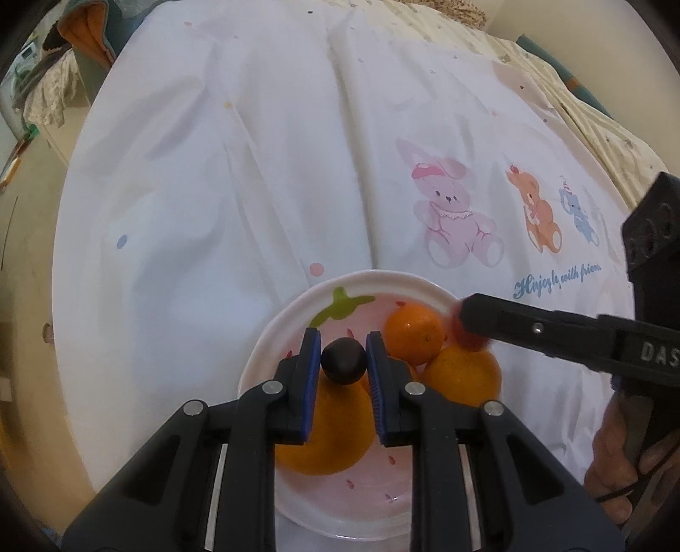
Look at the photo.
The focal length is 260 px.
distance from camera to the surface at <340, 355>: 10.8 cm
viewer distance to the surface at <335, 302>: 17.0 cm
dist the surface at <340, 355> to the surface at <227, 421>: 5.6 cm
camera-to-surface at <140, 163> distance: 14.2 cm
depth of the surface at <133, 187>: 13.6 cm
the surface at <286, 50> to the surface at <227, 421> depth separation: 19.4 cm
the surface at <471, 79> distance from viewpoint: 38.9 cm
